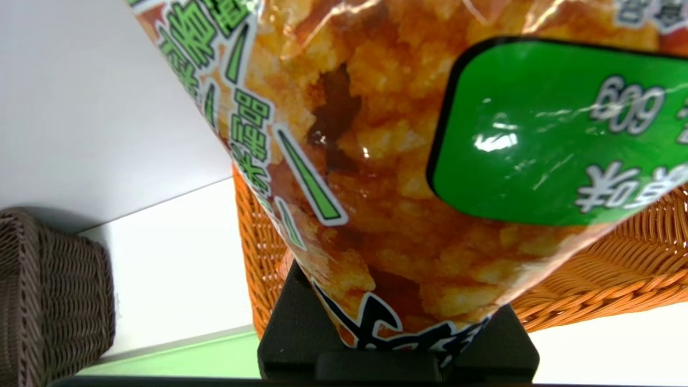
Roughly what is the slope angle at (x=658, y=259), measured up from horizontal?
Around 65 degrees
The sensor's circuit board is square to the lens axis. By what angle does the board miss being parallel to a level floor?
Around 24 degrees
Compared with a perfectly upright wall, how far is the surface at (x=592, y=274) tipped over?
Around 20 degrees
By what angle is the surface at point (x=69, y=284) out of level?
Around 73 degrees
